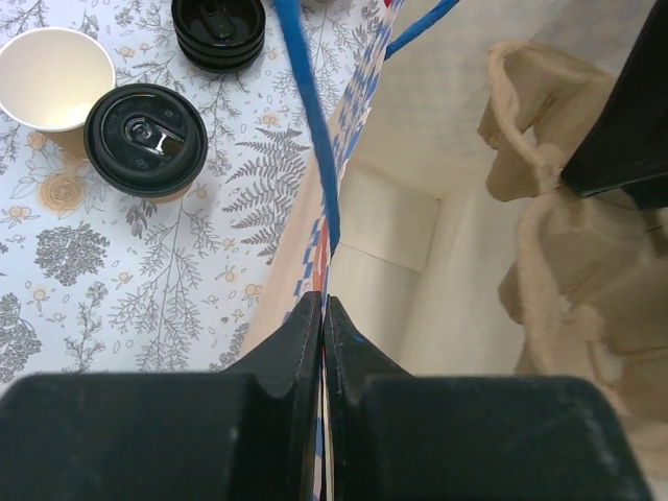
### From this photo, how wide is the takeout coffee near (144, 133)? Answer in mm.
Approximately 87 millimetres

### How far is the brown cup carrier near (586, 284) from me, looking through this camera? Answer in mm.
Approximately 181 millimetres

